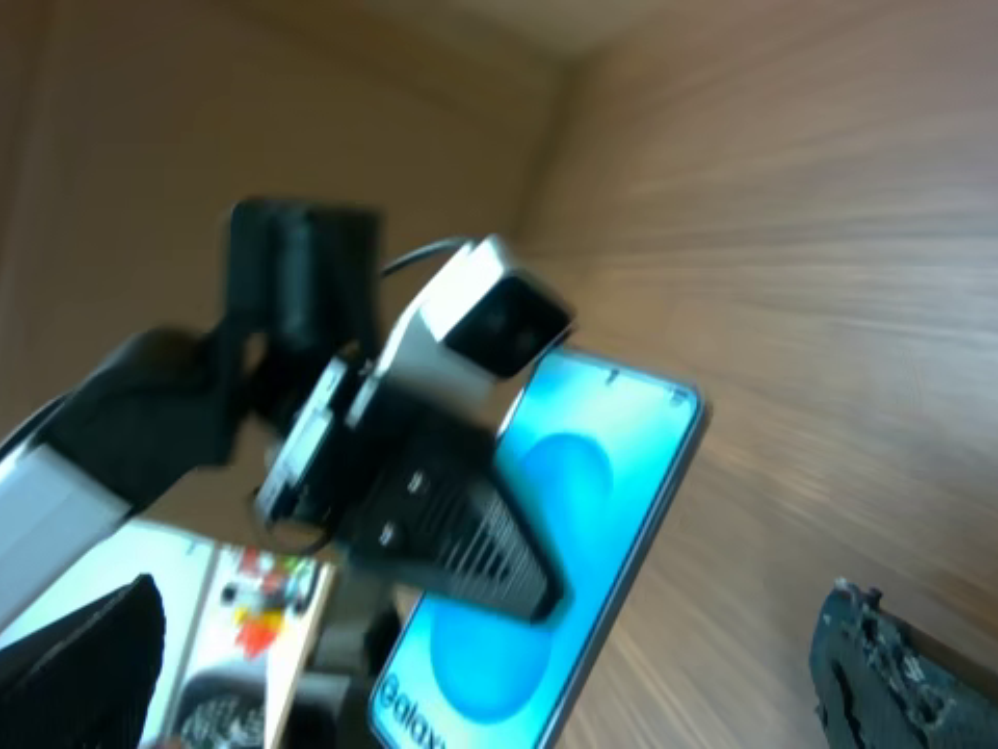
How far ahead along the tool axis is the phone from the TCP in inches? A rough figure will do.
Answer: around 3 inches
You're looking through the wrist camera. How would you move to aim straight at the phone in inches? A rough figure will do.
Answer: 0 inches left / 4 inches down
